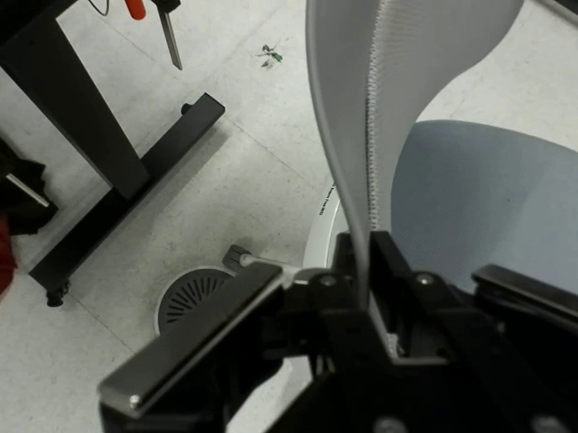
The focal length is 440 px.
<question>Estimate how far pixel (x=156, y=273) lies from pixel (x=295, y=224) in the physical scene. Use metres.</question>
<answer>Going straight from pixel (x=295, y=224) to pixel (x=156, y=273) covers 0.373 m.</answer>
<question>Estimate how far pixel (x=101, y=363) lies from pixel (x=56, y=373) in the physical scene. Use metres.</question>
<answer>The 3D distance between pixel (x=56, y=373) and pixel (x=101, y=363) comes to 0.102 m.</answer>
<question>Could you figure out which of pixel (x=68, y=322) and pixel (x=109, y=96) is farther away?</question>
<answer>Of pixel (x=68, y=322) and pixel (x=109, y=96), the one sitting further away is pixel (x=109, y=96).</answer>
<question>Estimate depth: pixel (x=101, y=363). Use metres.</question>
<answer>In this image, the depth of pixel (x=101, y=363) is roughly 1.039 m.</answer>
